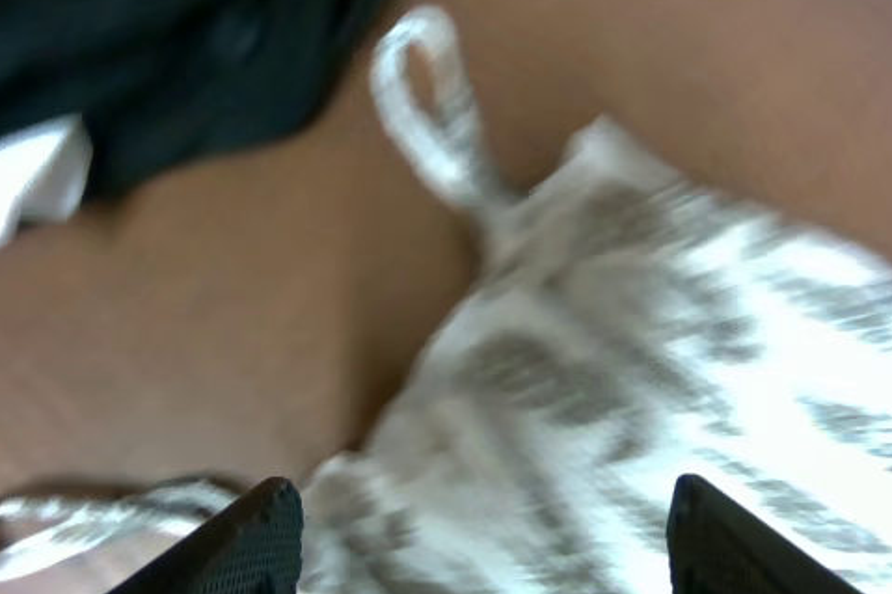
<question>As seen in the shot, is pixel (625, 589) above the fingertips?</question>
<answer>No.</answer>
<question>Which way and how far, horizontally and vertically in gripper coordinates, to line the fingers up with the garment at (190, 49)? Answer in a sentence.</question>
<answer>The in-plane displacement from the gripper axis to the garment at (190, 49) amounts to 7.8 centimetres to the left and 6.0 centimetres up.</answer>
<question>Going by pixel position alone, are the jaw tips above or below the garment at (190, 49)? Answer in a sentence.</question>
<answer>In the photo, the jaw tips are below the garment at (190, 49).</answer>
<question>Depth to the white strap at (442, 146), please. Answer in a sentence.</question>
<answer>From the lens, the white strap at (442, 146) is about 22.8 centimetres away.</answer>
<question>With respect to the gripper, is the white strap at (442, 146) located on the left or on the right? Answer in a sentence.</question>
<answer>Aligning the TCP with the white strap at (442, 146) requires a shift to the left.</answer>
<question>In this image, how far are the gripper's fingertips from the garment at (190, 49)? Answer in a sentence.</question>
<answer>The Euclidean distance from the gripper fingertips to the garment at (190, 49) is 14.8 centimetres.</answer>
